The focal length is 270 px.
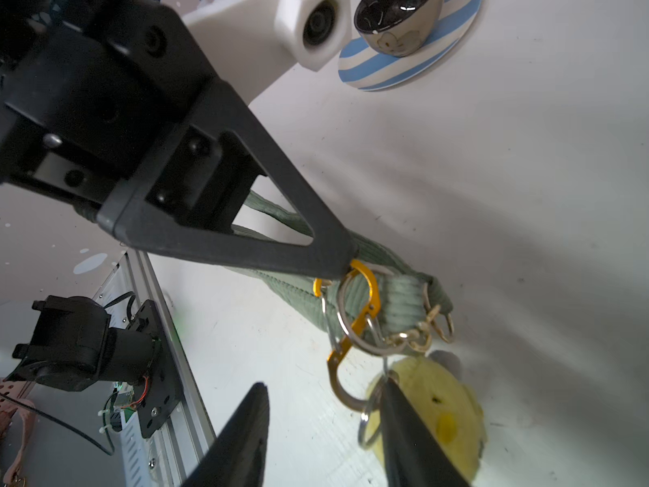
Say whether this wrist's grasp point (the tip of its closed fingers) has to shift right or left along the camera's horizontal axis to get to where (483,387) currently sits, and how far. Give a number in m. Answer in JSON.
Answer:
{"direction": "right", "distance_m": 0.112}

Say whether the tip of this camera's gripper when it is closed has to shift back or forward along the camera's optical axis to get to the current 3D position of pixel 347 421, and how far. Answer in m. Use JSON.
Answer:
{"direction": "forward", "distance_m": 0.136}

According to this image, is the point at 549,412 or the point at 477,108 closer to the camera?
the point at 549,412

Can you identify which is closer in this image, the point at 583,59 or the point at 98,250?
the point at 583,59

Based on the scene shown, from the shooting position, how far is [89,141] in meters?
0.075

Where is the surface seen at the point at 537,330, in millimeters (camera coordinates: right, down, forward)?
(147, 56, 190)

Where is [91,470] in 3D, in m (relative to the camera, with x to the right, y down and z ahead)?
(-0.325, 0.293, 0.379)

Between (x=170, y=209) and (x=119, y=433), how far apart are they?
447mm

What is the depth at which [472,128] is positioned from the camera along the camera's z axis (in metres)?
0.275

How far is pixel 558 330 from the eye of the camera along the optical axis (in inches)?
7.25

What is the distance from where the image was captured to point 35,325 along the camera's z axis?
11.42 inches

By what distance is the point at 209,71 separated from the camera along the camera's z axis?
0.291 feet

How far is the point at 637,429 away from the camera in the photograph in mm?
152

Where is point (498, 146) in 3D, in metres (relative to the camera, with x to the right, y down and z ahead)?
(0.161, -0.084, 0.254)

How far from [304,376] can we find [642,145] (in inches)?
12.62

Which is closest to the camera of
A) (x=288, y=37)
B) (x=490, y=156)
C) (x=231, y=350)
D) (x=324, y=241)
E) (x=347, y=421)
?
(x=324, y=241)

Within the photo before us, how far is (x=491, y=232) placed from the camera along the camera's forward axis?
0.229 metres

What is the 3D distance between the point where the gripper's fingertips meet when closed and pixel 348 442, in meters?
0.166

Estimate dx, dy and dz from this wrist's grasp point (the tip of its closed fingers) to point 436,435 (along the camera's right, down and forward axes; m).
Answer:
(0.050, 0.029, 0.026)

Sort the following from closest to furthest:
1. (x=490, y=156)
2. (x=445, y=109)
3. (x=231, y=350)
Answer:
(x=490, y=156) → (x=445, y=109) → (x=231, y=350)

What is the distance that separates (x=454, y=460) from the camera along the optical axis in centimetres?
12.1

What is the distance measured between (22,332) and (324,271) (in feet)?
1.228

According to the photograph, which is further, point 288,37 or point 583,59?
point 583,59

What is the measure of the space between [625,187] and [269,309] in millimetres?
326

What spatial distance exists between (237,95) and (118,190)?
47 mm

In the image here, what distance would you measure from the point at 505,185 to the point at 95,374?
475mm

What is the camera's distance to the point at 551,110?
24.2cm
